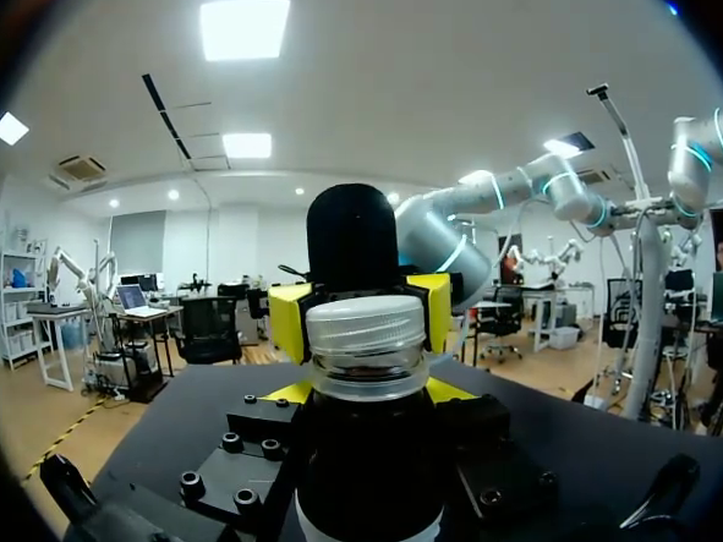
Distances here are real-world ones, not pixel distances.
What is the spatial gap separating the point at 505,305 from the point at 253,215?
3.73 metres

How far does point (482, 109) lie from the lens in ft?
5.84

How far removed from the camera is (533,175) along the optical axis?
540 mm

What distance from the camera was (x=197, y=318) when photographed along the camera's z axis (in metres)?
1.51

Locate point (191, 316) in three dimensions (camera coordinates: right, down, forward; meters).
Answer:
(-1.164, 0.304, 1.483)

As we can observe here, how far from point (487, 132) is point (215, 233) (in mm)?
3823

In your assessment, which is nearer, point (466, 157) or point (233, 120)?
point (233, 120)

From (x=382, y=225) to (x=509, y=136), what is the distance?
284.9cm

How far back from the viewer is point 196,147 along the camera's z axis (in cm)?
197.1

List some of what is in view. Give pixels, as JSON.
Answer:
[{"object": "cap", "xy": [366, 332]}]

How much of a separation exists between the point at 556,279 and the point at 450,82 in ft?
10.67

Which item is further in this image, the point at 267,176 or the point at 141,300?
the point at 267,176

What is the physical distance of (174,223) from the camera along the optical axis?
3.16 metres

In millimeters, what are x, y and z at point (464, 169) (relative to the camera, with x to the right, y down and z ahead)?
(1354, -1349, 3058)

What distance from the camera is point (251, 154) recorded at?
2358mm

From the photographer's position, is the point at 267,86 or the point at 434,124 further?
the point at 434,124

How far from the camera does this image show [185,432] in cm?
25.3

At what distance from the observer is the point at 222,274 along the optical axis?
11.280 feet
